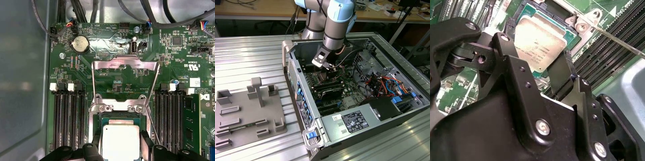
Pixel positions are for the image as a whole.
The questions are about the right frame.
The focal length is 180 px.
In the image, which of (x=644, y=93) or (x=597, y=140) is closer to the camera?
(x=597, y=140)

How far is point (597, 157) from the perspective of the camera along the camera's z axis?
7.2 cm

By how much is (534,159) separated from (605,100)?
79mm

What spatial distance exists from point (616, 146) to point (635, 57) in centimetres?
9.2

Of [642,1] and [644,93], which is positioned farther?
[644,93]

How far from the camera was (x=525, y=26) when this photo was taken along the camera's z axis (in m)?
0.137

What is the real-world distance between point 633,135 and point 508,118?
0.078m

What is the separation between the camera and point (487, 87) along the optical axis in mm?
101

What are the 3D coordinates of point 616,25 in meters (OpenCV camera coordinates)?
(0.063, -0.044, 0.145)

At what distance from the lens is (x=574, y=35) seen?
0.486ft

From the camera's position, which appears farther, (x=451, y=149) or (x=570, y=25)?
(x=570, y=25)

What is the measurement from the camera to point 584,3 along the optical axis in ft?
0.440

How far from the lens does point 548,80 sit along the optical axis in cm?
18.0

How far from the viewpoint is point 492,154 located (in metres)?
0.056

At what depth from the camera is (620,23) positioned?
144 mm

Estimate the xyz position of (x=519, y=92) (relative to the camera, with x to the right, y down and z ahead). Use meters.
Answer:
(-0.008, 0.005, 0.076)

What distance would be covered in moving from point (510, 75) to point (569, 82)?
2.47 inches
